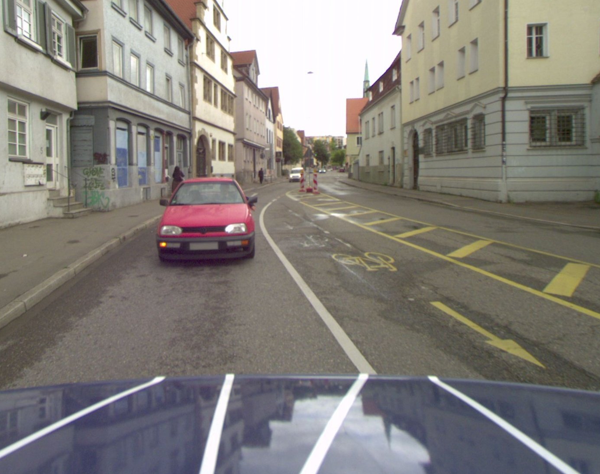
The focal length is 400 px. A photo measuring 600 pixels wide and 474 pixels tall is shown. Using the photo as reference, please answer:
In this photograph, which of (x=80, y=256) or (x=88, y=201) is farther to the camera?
(x=88, y=201)

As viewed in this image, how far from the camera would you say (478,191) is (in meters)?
18.8

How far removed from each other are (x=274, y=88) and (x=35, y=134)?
2131 inches

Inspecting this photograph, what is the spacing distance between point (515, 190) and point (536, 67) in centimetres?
477

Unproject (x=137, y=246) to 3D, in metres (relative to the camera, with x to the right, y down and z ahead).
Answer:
(-3.77, 0.24, 8.70)

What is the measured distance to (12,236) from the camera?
335 inches

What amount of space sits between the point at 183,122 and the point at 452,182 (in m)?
14.5

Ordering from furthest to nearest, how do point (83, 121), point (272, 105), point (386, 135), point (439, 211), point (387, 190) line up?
1. point (272, 105)
2. point (386, 135)
3. point (387, 190)
4. point (439, 211)
5. point (83, 121)

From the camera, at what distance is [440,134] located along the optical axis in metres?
22.6

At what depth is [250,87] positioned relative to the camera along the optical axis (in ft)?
124

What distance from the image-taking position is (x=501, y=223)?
13.3m

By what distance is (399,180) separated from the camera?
1175 inches

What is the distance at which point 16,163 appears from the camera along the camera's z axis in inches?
363

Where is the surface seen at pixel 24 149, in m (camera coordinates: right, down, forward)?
(-7.65, -2.34, 9.58)

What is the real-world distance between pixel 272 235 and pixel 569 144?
541 inches

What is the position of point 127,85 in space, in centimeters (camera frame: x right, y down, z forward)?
(-678, -589, 1397)

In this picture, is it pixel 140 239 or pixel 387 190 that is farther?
pixel 387 190

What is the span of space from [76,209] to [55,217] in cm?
92

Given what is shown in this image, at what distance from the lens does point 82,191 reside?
13.1m

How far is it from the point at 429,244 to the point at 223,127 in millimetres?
23327

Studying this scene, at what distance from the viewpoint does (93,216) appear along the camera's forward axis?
12743 millimetres

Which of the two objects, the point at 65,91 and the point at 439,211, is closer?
the point at 65,91

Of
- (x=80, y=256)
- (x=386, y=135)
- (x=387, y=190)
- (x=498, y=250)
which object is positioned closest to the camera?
(x=80, y=256)
